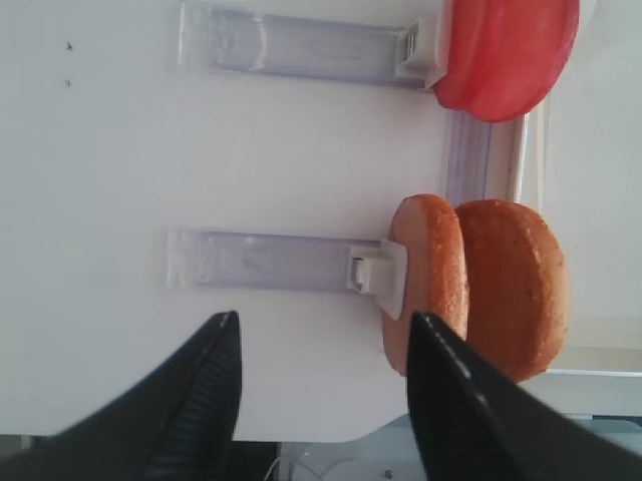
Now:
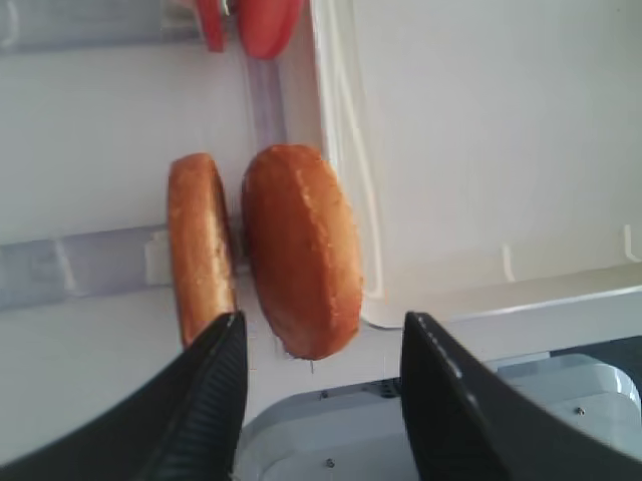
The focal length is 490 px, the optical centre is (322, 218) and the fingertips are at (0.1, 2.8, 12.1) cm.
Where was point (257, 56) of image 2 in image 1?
[483, 119]
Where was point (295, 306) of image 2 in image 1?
[487, 338]
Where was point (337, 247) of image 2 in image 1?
[556, 300]
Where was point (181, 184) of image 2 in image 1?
[440, 225]
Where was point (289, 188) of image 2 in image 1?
[516, 242]
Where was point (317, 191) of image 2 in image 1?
[544, 250]
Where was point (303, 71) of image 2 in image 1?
[500, 132]
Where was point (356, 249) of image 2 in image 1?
[568, 305]
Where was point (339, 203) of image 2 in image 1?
[562, 264]
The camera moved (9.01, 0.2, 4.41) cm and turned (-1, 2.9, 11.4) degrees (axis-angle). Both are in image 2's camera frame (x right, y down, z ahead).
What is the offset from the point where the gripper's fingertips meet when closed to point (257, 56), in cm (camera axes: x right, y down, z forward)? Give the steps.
Same point in image 1: (483, 119)
Lens distortion: small
With the camera's turn undone = (483, 119) rotated by (1, -2.9, -11.4) degrees = (434, 84)
Disparity in x = 434 - 257 = 177 px
Pixels from centre = 434 - 322 = 112 px
Depth = (focal length * move right - pixels from centre * move ahead) / disparity = (490 * 9.01 - 112 * 4.41) / 177 = (4414.9 - 493.92) / 177 = 3920.98 / 177 = 22.2 cm
Right of the camera = (x - centre x) * depth / focal length = (257 - 322) * 22.2 / 490 = -2.9 cm
Down from the camera = (y - centre y) * depth / focal length = (56 - 218) * 22.2 / 490 = -7.3 cm
From the fingertips = (right, down, depth) - fingertips = (-2.9, -7.3, 22.2) - (0.1, 2.8, 12.1) = (-3.0, -10.1, 10.1) cm
Between the fingers? no
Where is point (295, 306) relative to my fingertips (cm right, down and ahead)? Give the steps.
Same point in image 1: (487, 338)
Lens distortion: small
With the camera's turn undone = (487, 338) rotated by (1, -2.9, -11.4) degrees = (479, 295)
Disparity in x = 479 - 295 = 184 px
Pixels from centre = 479 - 322 = 157 px
Depth = (focal length * move right - pixels from centre * move ahead) / disparity = (490 * 9.01 - 157 * 4.41) / 184 = (4414.9 - 692.37) / 184 = 3722.53 / 184 = 20.2 cm
Right of the camera = (x - centre x) * depth / focal length = (295 - 322) * 20.2 / 490 = -1.1 cm
Down from the camera = (y - centre y) * depth / focal length = (306 - 218) * 20.2 / 490 = 3.6 cm
From the fingertips = (right, down, depth) - fingertips = (-1.1, 3.6, 20.2) - (0.1, 2.8, 12.1) = (-1.2, 0.8, 8.1) cm
Between the fingers? no
